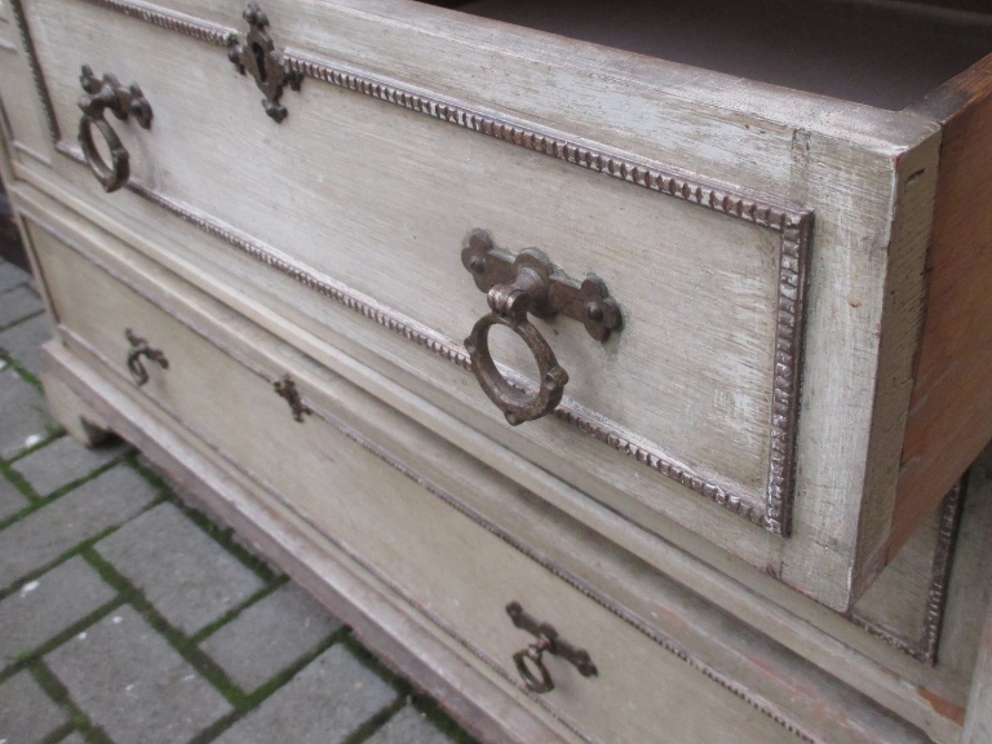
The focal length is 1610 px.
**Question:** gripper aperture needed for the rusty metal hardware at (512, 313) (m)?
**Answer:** 0.077

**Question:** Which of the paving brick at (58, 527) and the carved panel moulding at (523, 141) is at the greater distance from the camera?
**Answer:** paving brick

